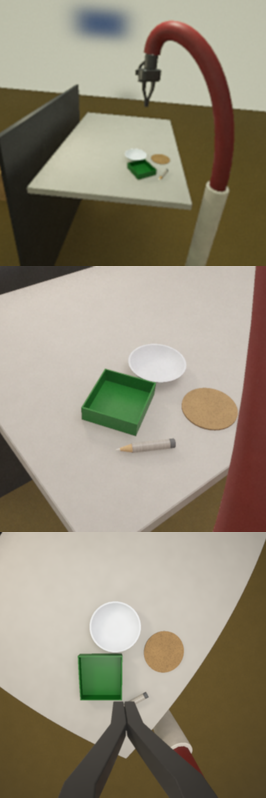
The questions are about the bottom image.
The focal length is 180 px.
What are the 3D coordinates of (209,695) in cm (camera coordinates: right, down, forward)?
(66.9, 26.0, 148.6)

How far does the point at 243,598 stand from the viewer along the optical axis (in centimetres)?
132.1

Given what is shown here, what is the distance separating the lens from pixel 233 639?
1394 mm

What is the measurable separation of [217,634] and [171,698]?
207 mm

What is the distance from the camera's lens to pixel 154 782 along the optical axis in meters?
1.681

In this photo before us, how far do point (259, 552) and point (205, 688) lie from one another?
121.7 centimetres

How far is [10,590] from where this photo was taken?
34.7 centimetres

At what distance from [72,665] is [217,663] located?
4.365 feet

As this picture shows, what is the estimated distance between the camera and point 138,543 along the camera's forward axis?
0.362 meters

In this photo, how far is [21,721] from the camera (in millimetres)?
1341

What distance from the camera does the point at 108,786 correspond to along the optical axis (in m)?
1.629

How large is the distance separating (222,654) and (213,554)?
1175 millimetres

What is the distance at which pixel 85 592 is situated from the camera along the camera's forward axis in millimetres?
376

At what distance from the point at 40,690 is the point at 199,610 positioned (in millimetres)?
446

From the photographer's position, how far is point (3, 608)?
354mm

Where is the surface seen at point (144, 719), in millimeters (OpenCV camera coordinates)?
(33, 143, 469)

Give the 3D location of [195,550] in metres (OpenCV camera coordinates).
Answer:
(0.165, -0.285, 0.380)
